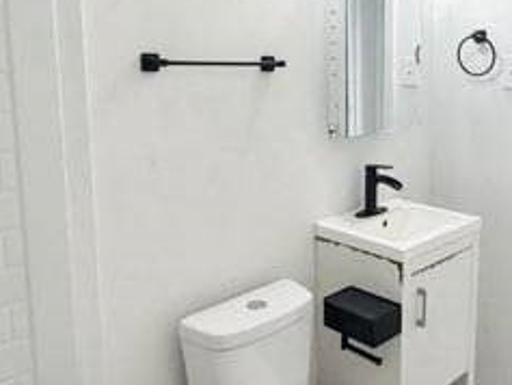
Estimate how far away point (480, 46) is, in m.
2.123
